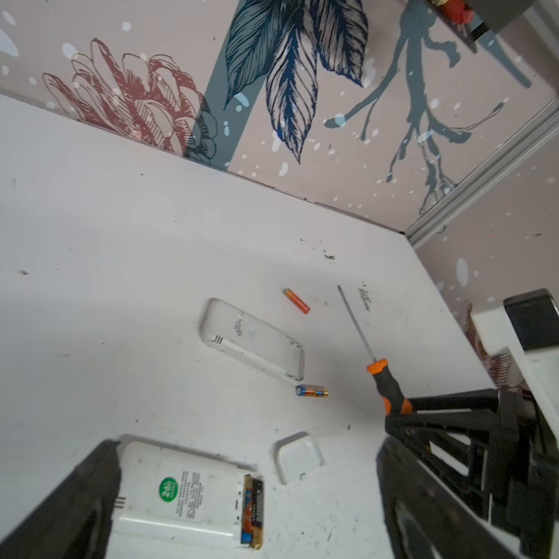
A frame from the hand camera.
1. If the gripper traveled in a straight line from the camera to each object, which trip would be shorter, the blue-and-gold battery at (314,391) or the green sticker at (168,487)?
the green sticker
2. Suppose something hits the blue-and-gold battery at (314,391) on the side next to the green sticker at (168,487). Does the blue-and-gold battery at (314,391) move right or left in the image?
right
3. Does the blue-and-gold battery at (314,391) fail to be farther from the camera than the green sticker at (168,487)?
no
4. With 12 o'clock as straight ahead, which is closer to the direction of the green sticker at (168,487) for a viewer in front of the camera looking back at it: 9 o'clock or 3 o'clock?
3 o'clock
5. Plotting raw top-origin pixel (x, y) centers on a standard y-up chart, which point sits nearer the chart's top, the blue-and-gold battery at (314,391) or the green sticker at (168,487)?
the green sticker
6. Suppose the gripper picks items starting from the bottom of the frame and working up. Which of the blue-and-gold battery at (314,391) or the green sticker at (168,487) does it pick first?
the green sticker
